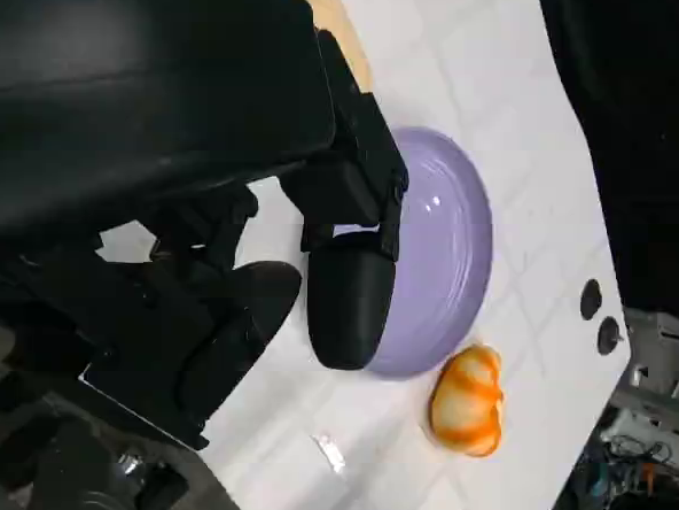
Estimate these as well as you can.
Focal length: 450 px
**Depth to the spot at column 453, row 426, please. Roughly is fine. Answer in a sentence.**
From where the picture was taken, the spot at column 453, row 426 is about 389 mm away.

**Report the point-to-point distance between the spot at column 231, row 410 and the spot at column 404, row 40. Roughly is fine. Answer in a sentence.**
From the spot at column 231, row 410 to the spot at column 404, row 40 it is 300 mm.

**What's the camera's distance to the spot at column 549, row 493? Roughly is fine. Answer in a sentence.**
From the viewpoint of this photo, the spot at column 549, row 493 is 559 mm away.

